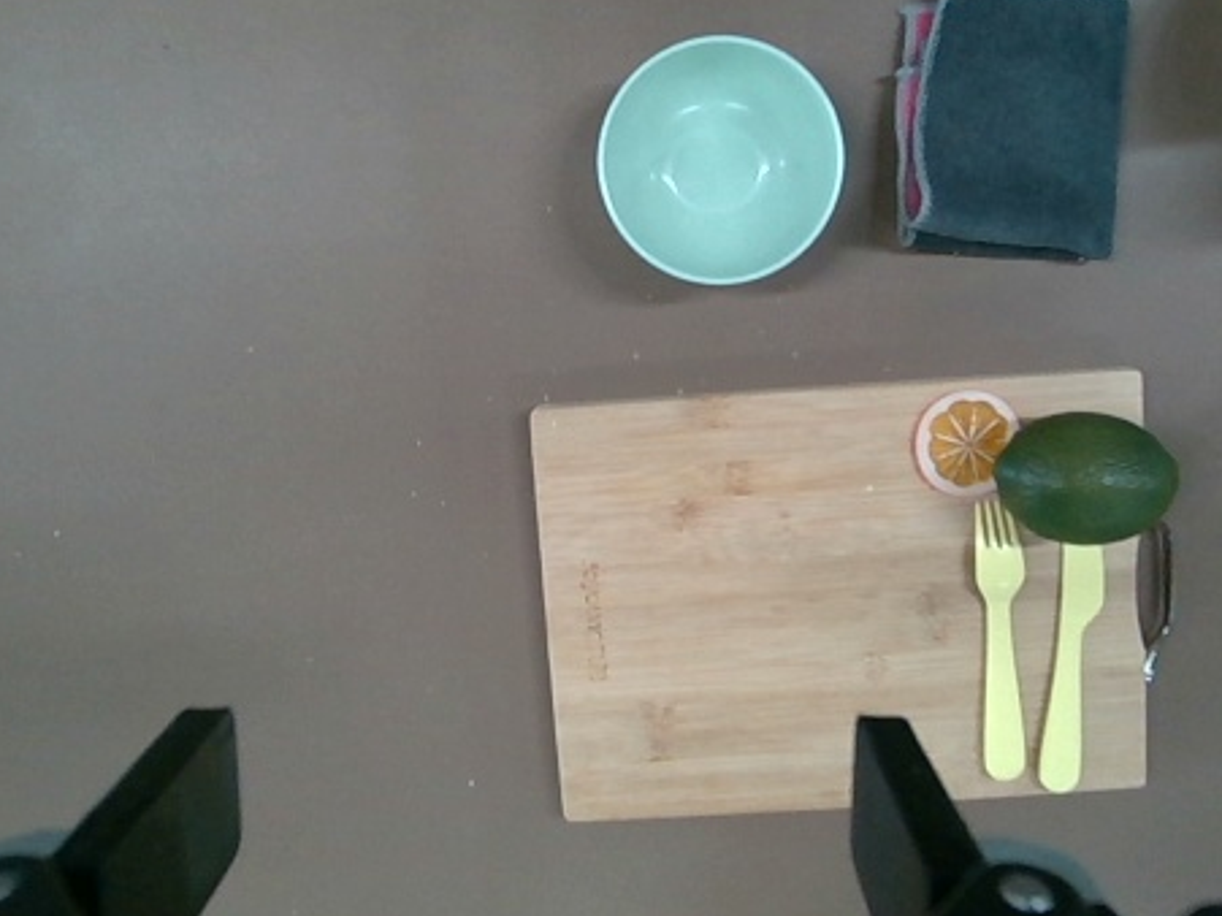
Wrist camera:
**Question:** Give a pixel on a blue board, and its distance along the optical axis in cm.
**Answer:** blue board not found

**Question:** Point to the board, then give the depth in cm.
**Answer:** x=835, y=613, 57.3 centimeters

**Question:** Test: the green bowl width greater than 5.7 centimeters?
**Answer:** yes

